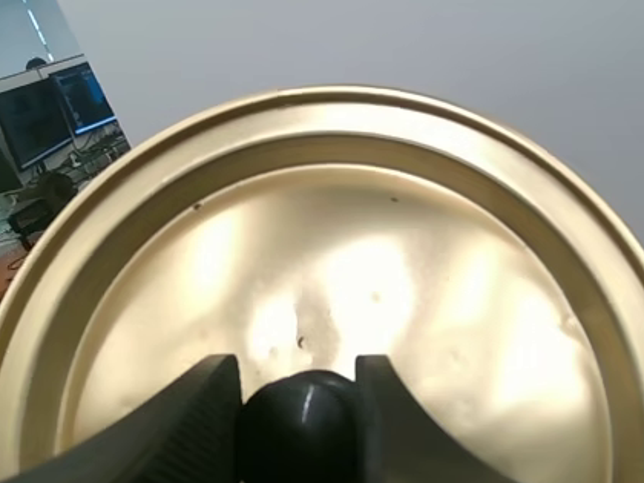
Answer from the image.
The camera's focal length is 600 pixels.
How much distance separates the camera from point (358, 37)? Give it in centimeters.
Depth: 53.3 cm.
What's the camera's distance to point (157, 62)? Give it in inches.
24.7 in or so.
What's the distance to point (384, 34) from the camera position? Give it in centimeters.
The depth is 52.2 cm.
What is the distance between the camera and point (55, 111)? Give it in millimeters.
Its depth is about 2696 mm.
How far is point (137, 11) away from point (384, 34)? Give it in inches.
approx 10.4 in
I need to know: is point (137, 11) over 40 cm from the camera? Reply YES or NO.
YES
